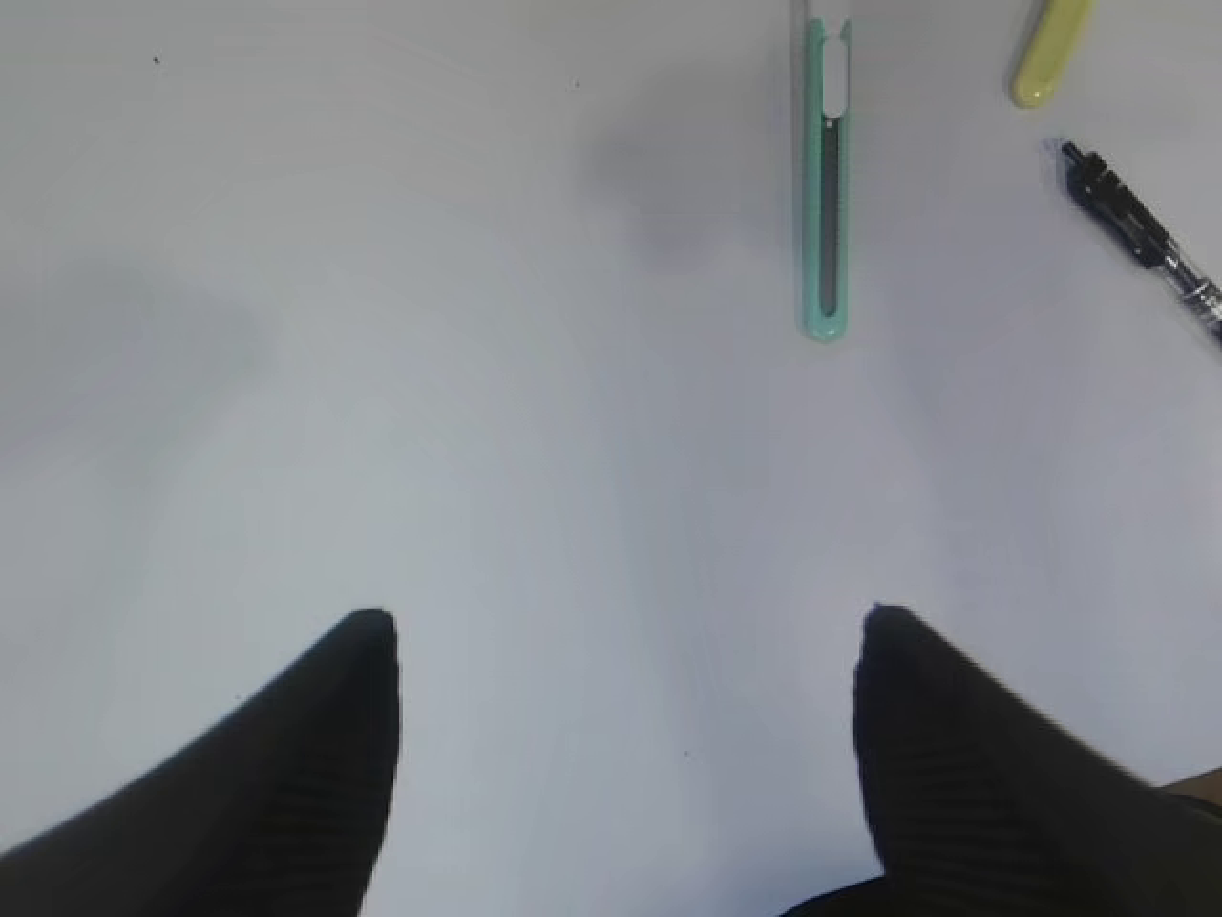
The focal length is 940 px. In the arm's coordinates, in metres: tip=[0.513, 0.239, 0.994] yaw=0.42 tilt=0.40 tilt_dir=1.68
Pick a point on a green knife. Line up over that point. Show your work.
Green knife: at (823, 191)
Going straight down, the gripper lands at: (544, 520)
Error right in the picture ≈ 0.101 m
Error up in the picture ≈ 0.120 m
Picture right, in the arm's axes = (cos(yaw), sin(yaw)) = (cos(0.42), sin(0.42)) = (0.913, 0.408)
Picture up, in the arm's axes = (-sin(yaw), cos(yaw)) = (-0.408, 0.913)
Move = error right * picture right + error up * picture up = 0.101 * (0.913, 0.408) + 0.120 * (-0.408, 0.913) = (0.043, 0.151) m
Goal = tip + move = (0.513, 0.239) + (0.043, 0.151) = (0.556, 0.390) m
Distance to move = sqrt(0.043^2 + 0.151^2) = 0.157 m
Lined up before moving (within 0.02 m)? 0.157 >= 0.02, so no
